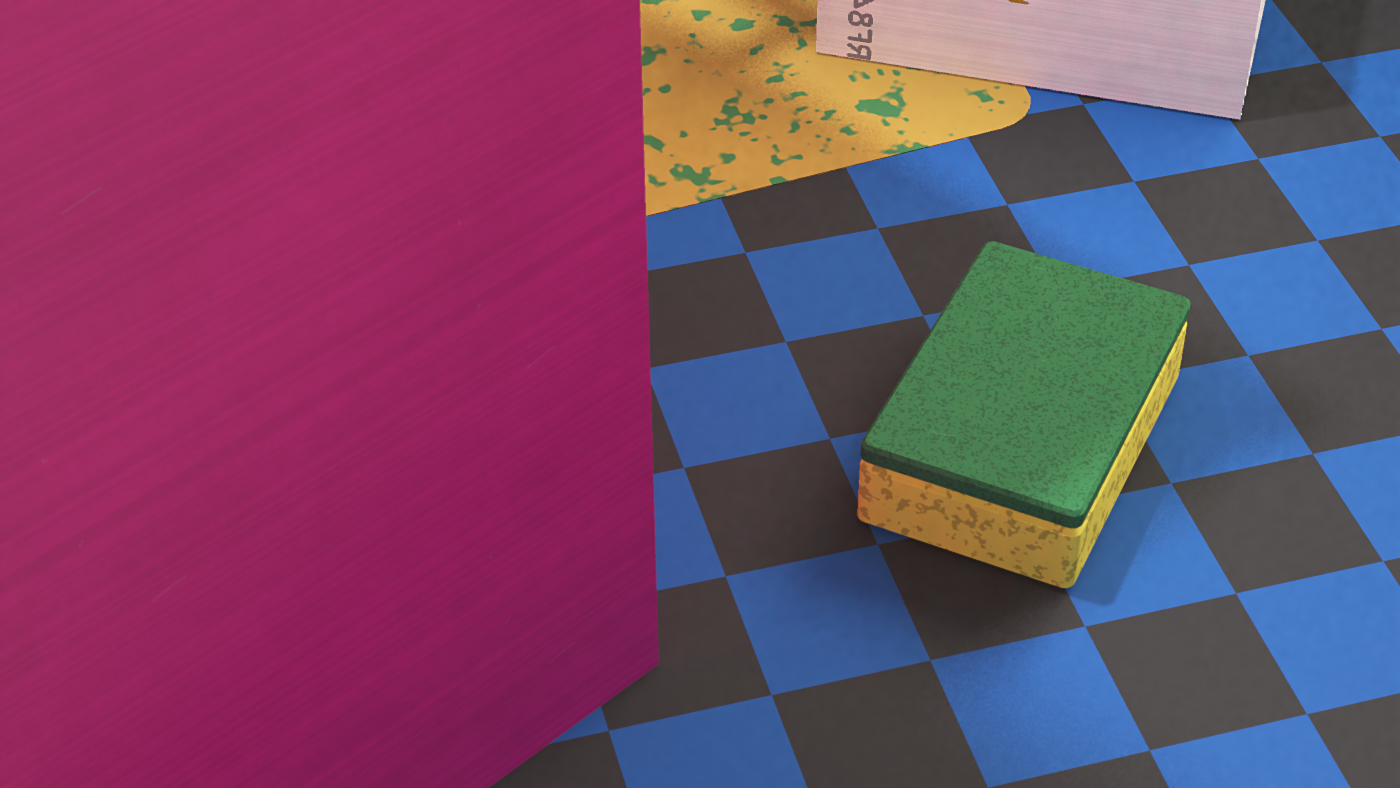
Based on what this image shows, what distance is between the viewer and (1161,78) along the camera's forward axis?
73.3 centimetres

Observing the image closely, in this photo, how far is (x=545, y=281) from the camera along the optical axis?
18.77 inches

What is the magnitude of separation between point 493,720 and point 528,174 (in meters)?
0.142

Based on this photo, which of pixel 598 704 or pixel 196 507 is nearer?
pixel 196 507

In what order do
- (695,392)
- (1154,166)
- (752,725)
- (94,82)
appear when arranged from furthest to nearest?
(1154,166) → (695,392) → (752,725) → (94,82)

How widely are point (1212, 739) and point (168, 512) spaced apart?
25.5cm

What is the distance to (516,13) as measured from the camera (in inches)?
17.02

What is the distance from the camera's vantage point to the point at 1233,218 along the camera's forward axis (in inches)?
27.64

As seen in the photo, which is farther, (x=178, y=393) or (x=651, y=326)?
(x=651, y=326)

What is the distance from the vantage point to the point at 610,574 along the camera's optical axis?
0.547m

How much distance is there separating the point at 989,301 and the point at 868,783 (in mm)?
141

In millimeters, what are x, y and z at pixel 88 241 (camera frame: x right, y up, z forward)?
(-96, 24, 388)

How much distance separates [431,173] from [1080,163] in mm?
326

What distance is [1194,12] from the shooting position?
0.714 m

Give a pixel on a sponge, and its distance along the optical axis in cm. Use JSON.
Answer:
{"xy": [1023, 413], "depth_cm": 60.4}

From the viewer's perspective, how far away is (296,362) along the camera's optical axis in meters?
0.437

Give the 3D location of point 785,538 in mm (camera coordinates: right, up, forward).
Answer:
(21, -36, 612)

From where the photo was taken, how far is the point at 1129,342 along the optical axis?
2.042ft
